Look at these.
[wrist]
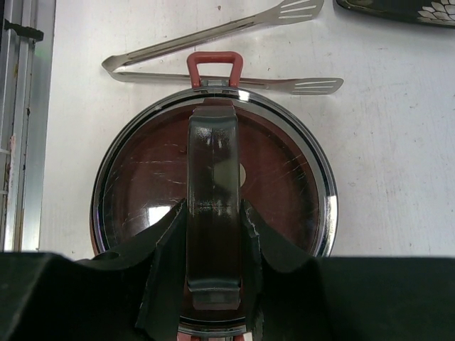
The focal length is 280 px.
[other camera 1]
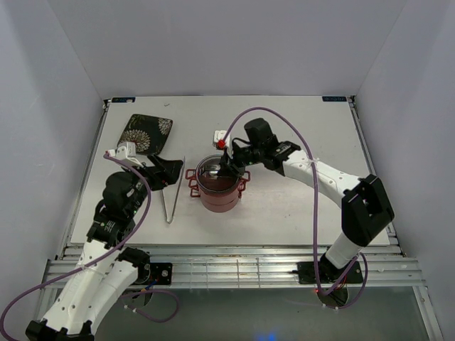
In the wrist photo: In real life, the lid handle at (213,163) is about ten centimetres long.
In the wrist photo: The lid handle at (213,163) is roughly two centimetres across.
